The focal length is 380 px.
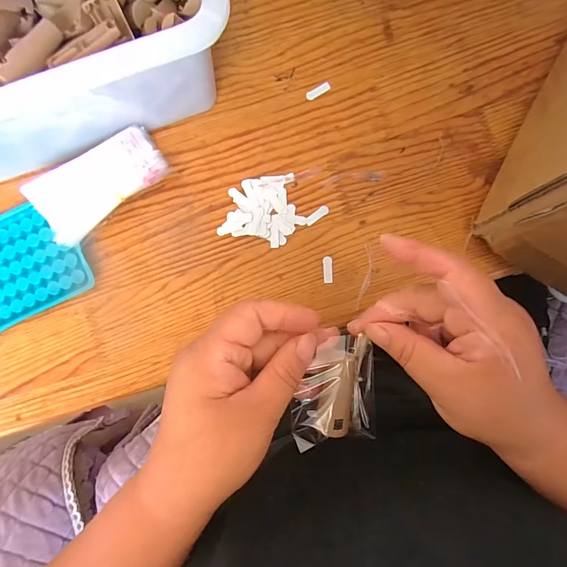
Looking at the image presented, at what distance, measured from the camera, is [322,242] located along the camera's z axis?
0.324m

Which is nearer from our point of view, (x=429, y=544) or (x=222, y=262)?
(x=429, y=544)

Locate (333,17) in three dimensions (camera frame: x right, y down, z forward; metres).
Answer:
(0.045, -0.237, 0.337)

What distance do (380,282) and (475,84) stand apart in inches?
7.58

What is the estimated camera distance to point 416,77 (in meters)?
0.328

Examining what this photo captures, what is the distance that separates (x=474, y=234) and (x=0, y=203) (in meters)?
0.413

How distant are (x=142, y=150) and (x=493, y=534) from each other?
0.382m

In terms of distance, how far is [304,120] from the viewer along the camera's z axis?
33.1 cm

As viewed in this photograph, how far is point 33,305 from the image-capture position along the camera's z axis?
32.6cm

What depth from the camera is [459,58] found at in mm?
330

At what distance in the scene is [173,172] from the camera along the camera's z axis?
0.335m

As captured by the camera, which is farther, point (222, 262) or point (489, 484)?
point (222, 262)

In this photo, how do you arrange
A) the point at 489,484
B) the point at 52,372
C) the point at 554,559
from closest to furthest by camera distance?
the point at 554,559
the point at 489,484
the point at 52,372

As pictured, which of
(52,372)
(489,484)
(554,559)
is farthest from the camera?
(52,372)

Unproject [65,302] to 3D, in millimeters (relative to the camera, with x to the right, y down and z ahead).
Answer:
(-189, 16, 327)

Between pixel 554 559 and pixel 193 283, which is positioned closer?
pixel 554 559

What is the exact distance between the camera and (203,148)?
0.332 metres

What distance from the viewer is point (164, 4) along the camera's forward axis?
0.255 m

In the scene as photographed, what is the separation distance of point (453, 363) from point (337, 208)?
0.170 metres

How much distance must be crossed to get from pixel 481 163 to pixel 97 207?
0.324m

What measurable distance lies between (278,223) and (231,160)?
0.227 feet

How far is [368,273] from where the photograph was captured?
1.042ft

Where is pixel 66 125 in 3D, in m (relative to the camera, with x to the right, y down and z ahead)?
(-0.173, -0.126, 0.301)
